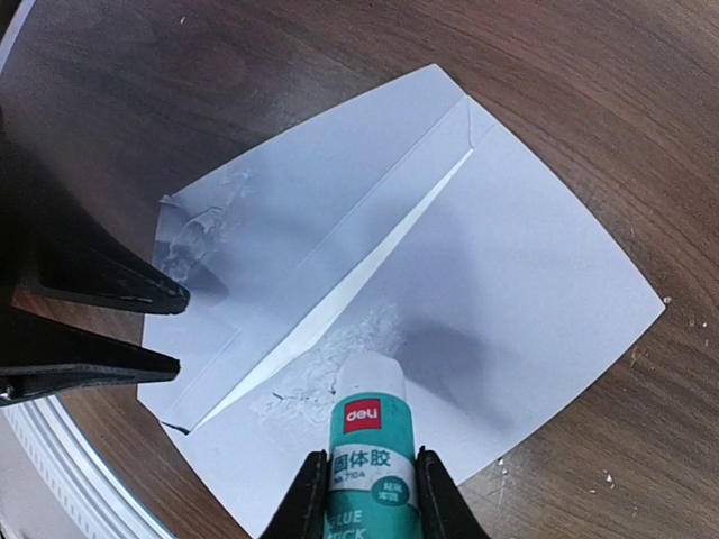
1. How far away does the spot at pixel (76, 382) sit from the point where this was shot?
I'd estimate 3.7 inches.
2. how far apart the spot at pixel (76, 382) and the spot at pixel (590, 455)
My estimate is 7.4 inches.
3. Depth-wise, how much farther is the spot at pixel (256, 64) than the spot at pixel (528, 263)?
1.3 inches more distance.
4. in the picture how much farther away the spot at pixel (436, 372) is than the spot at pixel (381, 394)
The gap is 1.5 inches.
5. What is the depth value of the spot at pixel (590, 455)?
It's about 4.7 inches away.
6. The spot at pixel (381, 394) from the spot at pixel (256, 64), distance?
6.1 inches
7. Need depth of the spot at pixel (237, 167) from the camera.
6.4 inches or so.
